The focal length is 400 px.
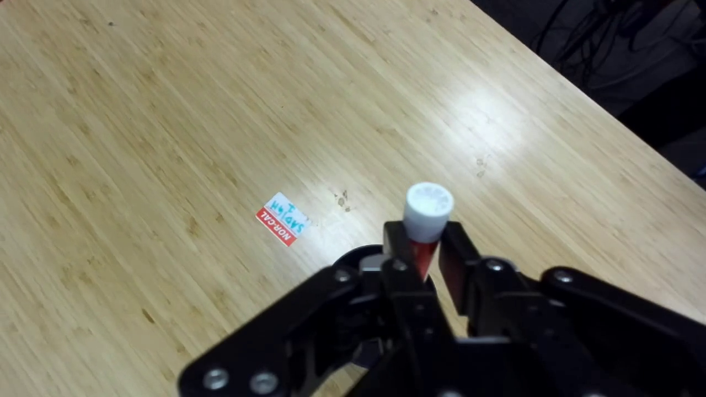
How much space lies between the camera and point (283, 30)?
487 mm

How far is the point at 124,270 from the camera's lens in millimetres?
419

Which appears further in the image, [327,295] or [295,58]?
[295,58]

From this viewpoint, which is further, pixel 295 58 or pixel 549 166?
pixel 295 58

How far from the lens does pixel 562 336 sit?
3.50 inches

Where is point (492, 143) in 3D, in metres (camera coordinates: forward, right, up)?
(0.445, 0.154, 0.062)

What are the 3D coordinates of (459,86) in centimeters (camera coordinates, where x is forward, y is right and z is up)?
(46.4, 12.2, 13.1)

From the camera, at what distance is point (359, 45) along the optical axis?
0.48 meters

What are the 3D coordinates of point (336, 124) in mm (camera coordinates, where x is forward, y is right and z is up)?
(456, -18, 85)

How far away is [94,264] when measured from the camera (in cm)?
42.0

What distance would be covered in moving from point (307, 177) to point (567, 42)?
116.0cm

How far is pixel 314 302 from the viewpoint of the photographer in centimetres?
10.7

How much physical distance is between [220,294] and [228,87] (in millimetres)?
234

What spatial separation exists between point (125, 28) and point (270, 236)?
0.31 meters

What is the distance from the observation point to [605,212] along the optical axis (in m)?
0.42

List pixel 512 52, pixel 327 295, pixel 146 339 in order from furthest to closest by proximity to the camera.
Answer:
pixel 512 52
pixel 146 339
pixel 327 295

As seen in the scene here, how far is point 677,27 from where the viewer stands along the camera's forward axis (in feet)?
3.91

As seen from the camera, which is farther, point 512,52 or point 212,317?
point 512,52

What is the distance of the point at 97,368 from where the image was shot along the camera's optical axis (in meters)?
0.40

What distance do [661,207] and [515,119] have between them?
0.567ft

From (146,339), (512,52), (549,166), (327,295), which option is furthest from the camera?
(512,52)

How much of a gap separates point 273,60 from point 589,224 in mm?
392

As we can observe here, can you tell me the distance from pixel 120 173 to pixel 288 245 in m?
0.20
